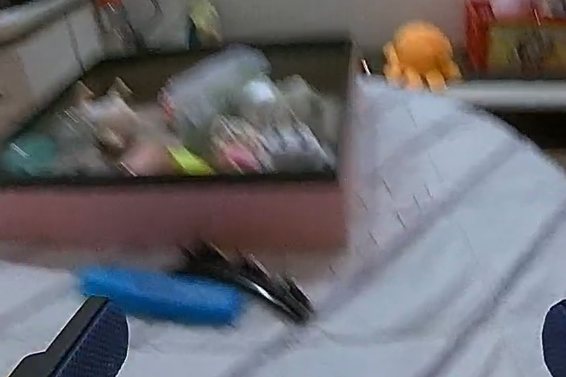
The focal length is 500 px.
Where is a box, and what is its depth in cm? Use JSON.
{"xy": [236, 211], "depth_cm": 27.8}
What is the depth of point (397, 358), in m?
0.216
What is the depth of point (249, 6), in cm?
142.5
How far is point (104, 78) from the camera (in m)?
0.480
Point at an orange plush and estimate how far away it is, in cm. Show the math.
Location: (420, 54)
Endpoints: (385, 55), (452, 55)
Size in pixels = 452 − 385 = 67 px
Actual size ≈ 16.9 cm
Depth = focal length × actual size / size in pixels = 500 × 16.9 / 67 = 126.1 cm
